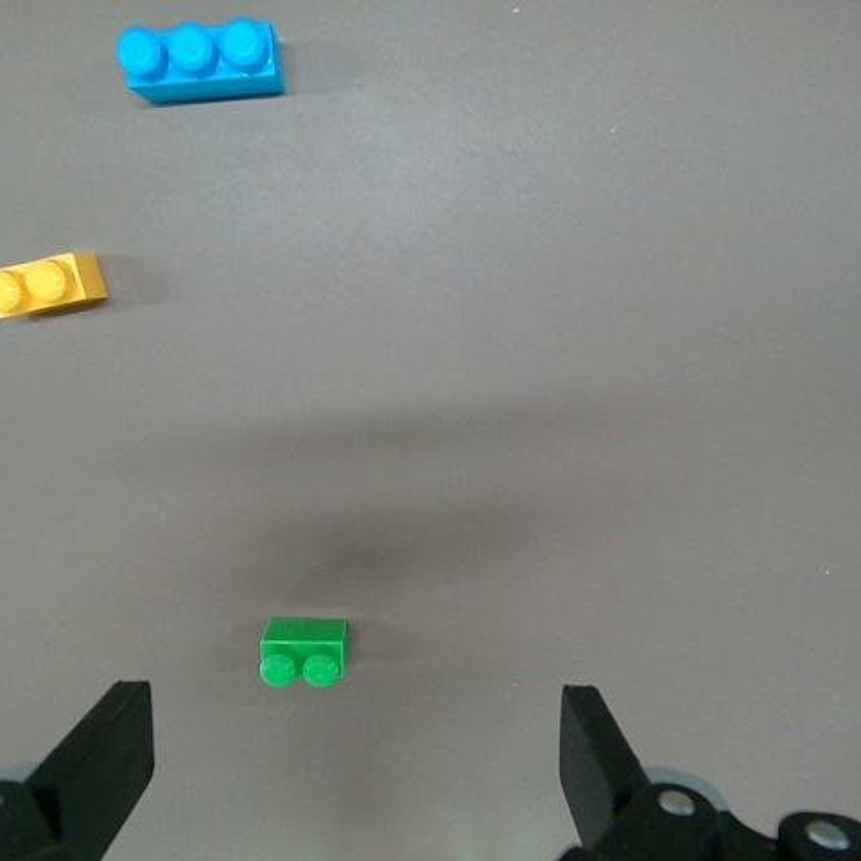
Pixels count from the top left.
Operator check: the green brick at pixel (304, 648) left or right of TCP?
Left

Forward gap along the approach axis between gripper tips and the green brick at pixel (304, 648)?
About 35.8 cm

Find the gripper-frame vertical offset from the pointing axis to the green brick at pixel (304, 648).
13.1 cm down

